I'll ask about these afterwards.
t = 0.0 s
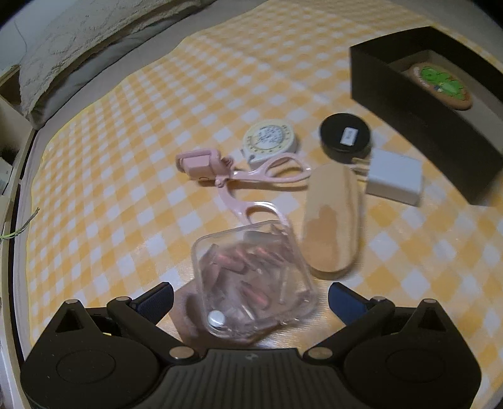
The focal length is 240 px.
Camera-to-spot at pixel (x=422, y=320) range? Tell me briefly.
Estimated at 7.0 cm.
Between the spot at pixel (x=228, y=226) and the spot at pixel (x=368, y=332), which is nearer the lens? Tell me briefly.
That would be the spot at pixel (x=368, y=332).
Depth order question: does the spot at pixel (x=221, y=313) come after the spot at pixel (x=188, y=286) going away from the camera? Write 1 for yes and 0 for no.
0
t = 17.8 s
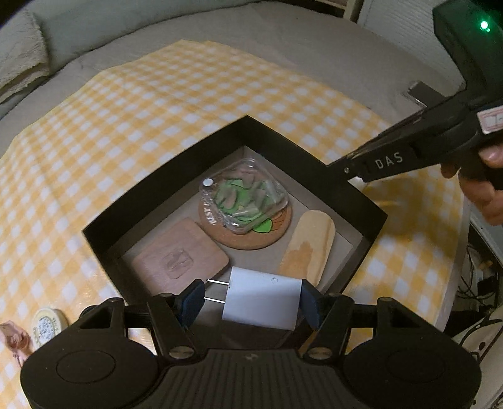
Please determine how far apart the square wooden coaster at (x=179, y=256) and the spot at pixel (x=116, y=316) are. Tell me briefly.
13.1 cm
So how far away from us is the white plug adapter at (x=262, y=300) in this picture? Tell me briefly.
Looks like 13.3 cm.
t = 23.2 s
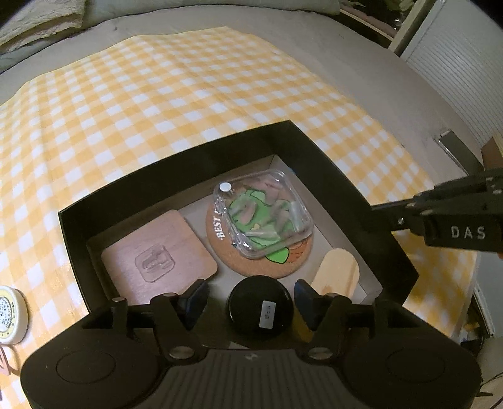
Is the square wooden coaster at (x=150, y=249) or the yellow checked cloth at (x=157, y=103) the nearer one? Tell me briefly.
The square wooden coaster, I think.
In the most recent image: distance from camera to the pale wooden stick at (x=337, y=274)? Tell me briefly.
Somewhere near 18.2 cm.
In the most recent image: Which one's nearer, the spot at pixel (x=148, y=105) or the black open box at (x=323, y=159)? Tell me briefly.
the black open box at (x=323, y=159)
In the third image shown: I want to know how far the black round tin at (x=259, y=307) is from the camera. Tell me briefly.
16.2 cm, roughly.
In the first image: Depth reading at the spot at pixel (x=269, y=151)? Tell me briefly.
Its depth is about 20.7 cm.
